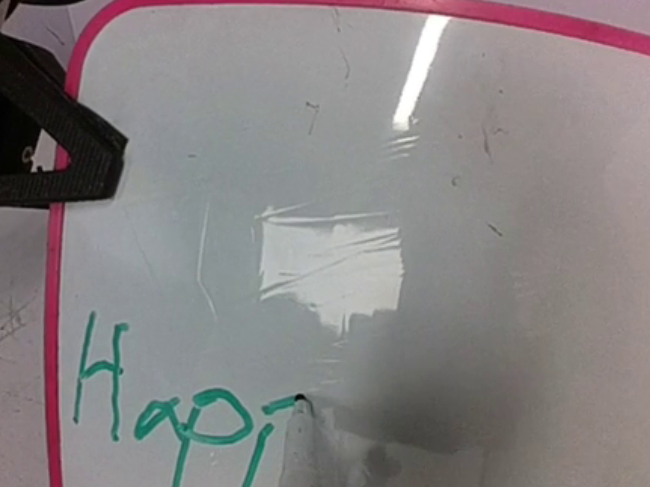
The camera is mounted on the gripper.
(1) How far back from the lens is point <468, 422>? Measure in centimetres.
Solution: It's 14 cm away.
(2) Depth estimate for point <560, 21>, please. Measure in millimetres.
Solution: Approximately 122 mm.
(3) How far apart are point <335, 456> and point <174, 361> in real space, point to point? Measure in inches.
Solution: About 2 in.
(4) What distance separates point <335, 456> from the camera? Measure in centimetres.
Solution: Maybe 14 cm.
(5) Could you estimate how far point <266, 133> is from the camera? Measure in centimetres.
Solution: The depth is 14 cm.
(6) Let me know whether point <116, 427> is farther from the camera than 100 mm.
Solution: yes
